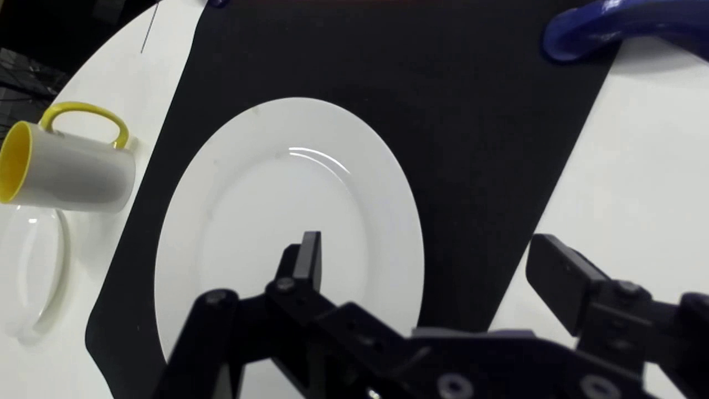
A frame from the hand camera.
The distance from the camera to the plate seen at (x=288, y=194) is 283mm.
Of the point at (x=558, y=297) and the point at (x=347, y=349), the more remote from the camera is the point at (x=558, y=297).
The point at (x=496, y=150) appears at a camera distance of 217mm.
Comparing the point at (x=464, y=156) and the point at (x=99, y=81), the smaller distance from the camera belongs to the point at (x=464, y=156).
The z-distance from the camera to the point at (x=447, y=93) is 238mm.
